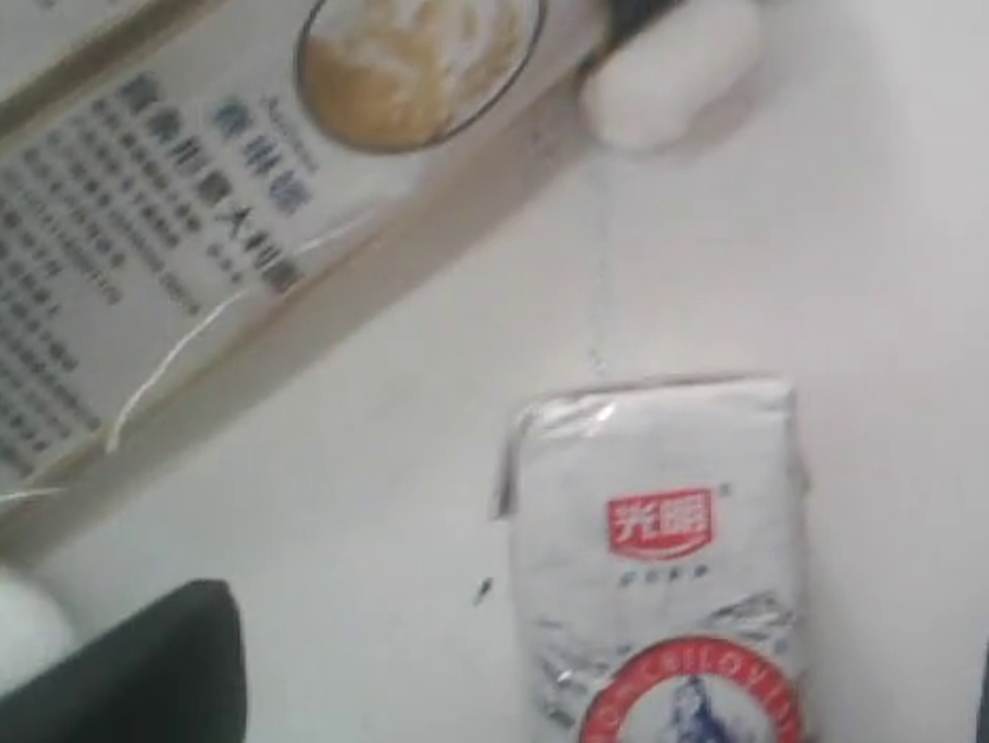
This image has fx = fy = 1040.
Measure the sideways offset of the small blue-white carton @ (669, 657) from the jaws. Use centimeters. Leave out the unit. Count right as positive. 0.8
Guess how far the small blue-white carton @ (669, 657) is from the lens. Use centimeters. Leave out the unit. 15.4
